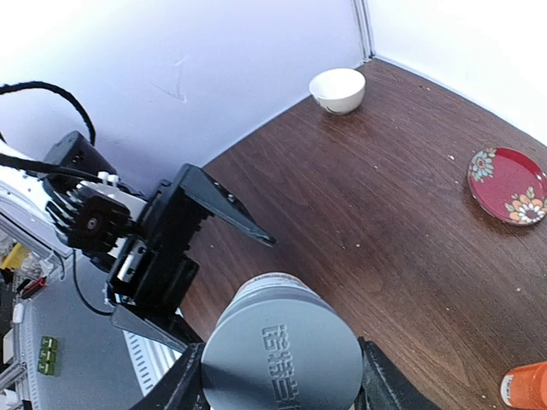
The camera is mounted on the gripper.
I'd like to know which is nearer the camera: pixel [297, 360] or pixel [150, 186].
pixel [297, 360]
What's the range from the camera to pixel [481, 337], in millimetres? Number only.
278
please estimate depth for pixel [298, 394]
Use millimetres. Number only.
76
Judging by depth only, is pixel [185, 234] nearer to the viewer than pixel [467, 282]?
Yes
